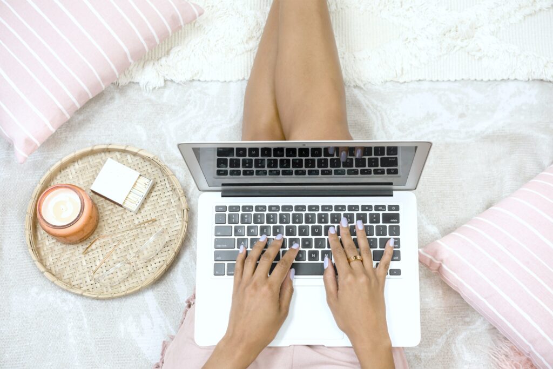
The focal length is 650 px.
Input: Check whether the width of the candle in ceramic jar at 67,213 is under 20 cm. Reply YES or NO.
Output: YES.
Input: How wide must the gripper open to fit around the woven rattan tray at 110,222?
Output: About 27.0 cm.
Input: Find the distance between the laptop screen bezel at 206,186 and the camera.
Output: 96.0 cm, roughly.
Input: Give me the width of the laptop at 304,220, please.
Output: About 31.7 cm.
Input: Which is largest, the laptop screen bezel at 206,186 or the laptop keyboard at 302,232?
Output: The laptop screen bezel is larger.
